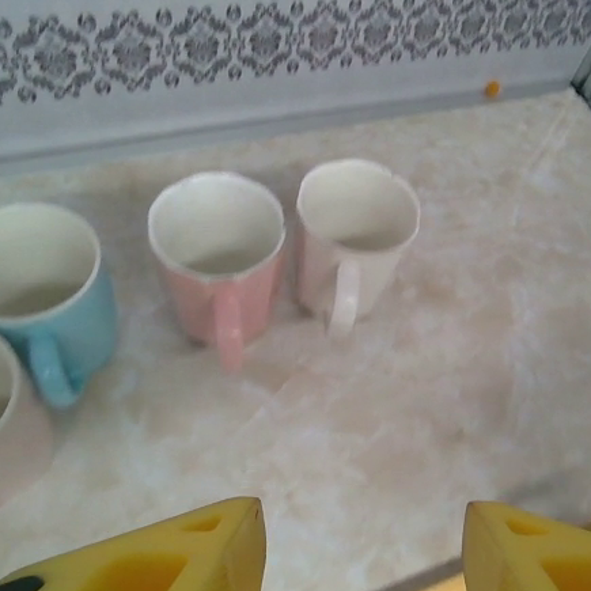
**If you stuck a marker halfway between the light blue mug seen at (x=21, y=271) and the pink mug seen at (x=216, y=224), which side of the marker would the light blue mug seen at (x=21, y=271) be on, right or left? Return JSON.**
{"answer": "left"}

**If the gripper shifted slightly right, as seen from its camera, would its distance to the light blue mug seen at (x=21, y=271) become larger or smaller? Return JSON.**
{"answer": "larger"}

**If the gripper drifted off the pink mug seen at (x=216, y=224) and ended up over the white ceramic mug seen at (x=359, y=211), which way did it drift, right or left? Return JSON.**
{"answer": "right"}

